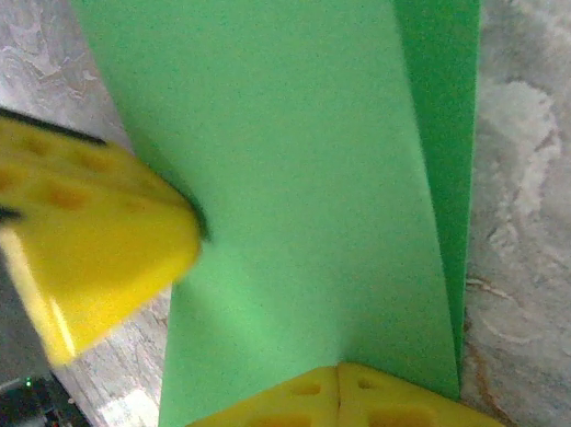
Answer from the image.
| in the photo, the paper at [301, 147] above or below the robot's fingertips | above |
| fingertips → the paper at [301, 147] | 5cm |
